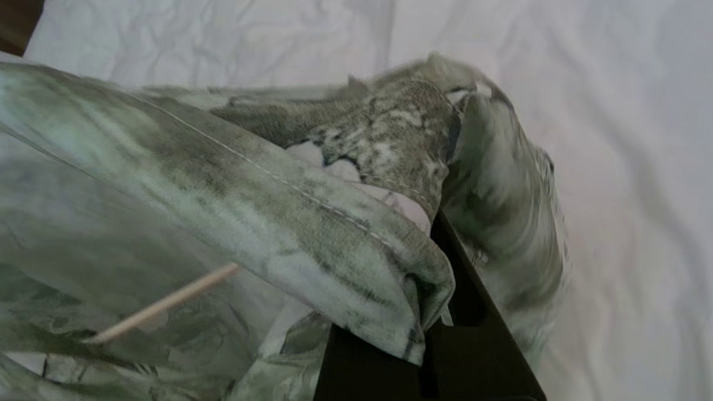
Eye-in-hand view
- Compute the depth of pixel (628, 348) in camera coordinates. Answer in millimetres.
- 302mm or so.
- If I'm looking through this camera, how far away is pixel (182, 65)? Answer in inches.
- It's 21.1in away.
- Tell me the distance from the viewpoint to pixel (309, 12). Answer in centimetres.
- 49.0cm.
